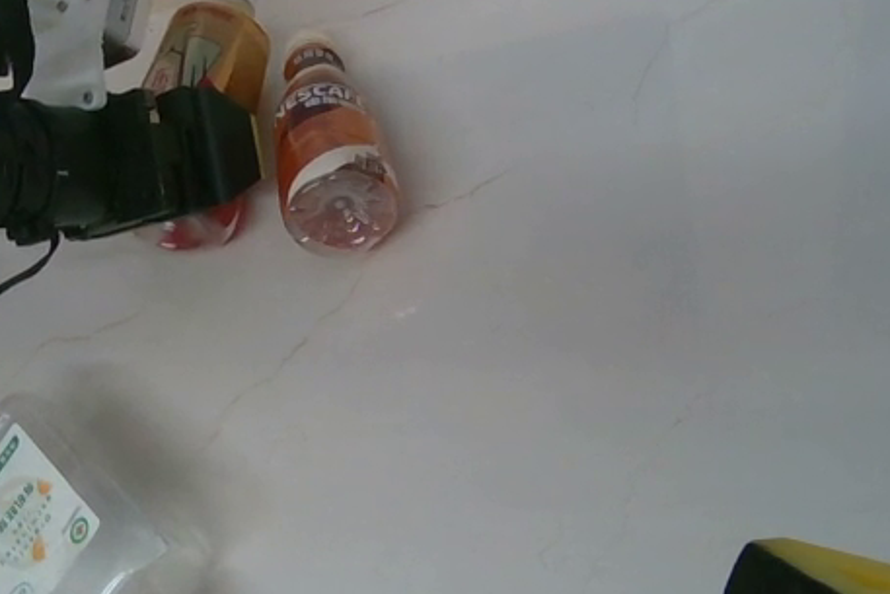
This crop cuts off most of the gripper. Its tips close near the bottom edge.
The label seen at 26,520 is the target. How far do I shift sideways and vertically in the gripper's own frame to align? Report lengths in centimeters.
left: 14.6, down: 17.3
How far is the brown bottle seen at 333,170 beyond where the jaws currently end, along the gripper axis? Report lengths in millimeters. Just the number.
274
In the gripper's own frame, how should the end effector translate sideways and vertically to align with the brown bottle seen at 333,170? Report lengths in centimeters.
left: 0.7, down: 3.4
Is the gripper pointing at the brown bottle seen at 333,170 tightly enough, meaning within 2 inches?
Yes
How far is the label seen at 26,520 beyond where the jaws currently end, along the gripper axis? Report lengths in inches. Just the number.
7.6
